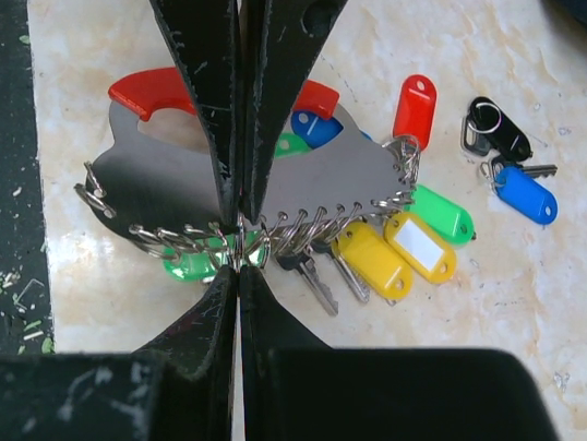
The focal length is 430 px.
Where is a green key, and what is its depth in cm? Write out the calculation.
Location: (443, 214)
Edges: (435, 230), (451, 201)
Span in the image = sqrt((451 - 435)**2 + (230 - 201)**2) = 33 px
Actual span ~ 1.9 cm
Depth = focal length * actual span / span in the image = 430 * 1.9 / 33 = 24.8 cm
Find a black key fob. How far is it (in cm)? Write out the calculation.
Location: (487, 118)
Edges: (471, 103), (526, 158)
Span in the image = sqrt((526 - 471)**2 + (158 - 103)**2) = 78 px
Actual span ~ 4.9 cm
Depth = focal length * actual span / span in the image = 430 * 4.9 / 78 = 27.0 cm
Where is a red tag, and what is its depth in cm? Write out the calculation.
Location: (419, 93)
Edges: (397, 107), (434, 115)
Span in the image = sqrt((434 - 397)**2 + (115 - 107)**2) = 38 px
Actual span ~ 2.1 cm
Depth = focal length * actual span / span in the image = 430 * 2.1 / 38 = 23.8 cm
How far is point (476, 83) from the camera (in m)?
0.26
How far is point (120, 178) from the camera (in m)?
0.15
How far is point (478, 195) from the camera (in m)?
0.25
